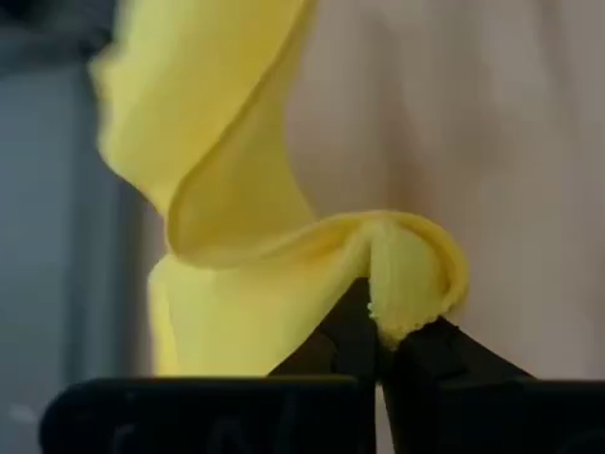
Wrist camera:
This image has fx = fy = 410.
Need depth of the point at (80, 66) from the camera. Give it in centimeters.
~50.0 centimeters
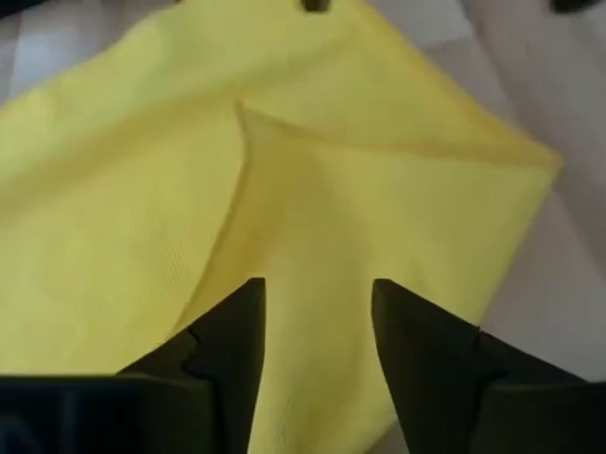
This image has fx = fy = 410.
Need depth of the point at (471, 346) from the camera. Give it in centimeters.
~6.9 centimeters
